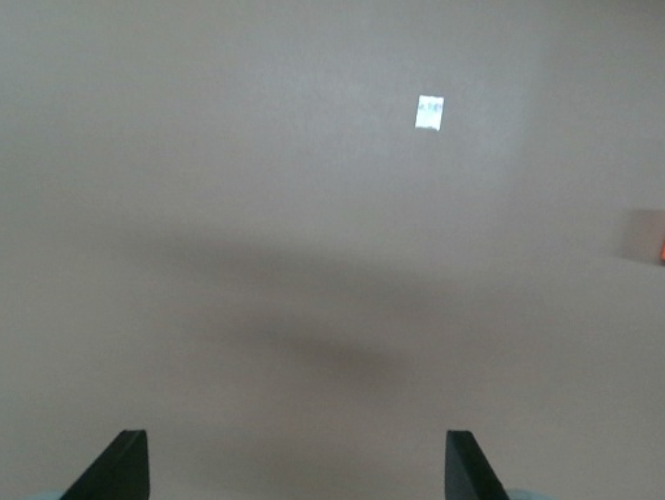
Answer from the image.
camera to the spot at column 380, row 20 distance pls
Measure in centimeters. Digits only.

47.4

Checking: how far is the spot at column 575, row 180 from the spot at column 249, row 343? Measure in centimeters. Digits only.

36.9

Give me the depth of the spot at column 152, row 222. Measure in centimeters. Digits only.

51.5

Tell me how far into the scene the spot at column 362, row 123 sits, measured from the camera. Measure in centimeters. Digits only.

49.1

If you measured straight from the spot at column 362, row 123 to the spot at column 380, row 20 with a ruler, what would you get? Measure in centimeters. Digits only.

9.6

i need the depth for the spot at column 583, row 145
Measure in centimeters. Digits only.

48.8

